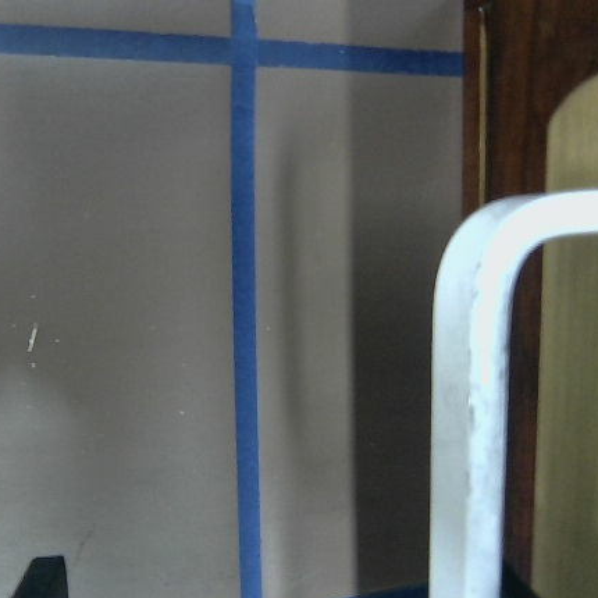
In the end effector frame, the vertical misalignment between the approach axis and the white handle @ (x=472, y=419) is 4.2 centimeters up.
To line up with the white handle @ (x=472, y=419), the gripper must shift right.
